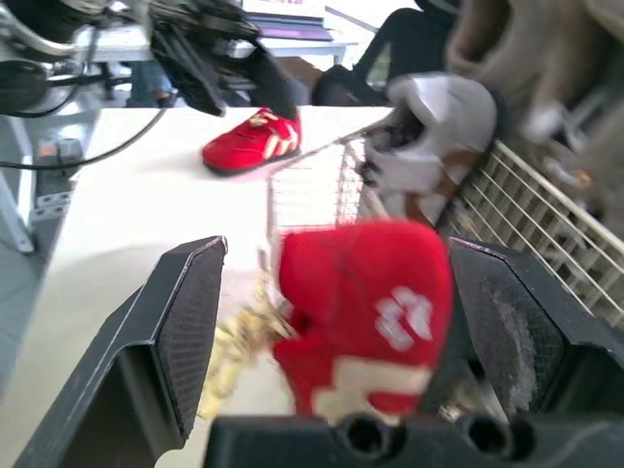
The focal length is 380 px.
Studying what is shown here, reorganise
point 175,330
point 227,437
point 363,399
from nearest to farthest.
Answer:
1. point 227,437
2. point 175,330
3. point 363,399

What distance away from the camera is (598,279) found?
0.179 m

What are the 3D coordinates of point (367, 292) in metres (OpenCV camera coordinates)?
(0.017, 0.018, 0.120)

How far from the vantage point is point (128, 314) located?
6.5 centimetres

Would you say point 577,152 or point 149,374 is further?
point 577,152

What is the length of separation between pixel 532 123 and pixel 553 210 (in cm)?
4.6

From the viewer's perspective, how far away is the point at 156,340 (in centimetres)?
6.1

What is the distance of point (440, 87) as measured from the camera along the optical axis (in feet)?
0.723

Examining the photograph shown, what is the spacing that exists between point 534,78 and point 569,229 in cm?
9.6

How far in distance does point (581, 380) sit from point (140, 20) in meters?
0.302

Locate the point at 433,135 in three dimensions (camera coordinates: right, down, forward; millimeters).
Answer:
(70, -56, 217)

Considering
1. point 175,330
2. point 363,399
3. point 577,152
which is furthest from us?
point 577,152

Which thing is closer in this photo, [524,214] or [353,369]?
[353,369]

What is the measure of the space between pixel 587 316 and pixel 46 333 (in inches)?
14.57

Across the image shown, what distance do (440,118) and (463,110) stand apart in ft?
0.059

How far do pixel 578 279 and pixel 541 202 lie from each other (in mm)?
43

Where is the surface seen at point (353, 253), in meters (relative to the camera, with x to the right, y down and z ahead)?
(0.014, 0.006, 0.123)

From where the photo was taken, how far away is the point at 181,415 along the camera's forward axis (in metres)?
0.069

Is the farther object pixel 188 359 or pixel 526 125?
pixel 526 125

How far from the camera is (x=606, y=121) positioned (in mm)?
167

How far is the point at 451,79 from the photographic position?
227 mm

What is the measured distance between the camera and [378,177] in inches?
9.36

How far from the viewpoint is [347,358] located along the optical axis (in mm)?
129
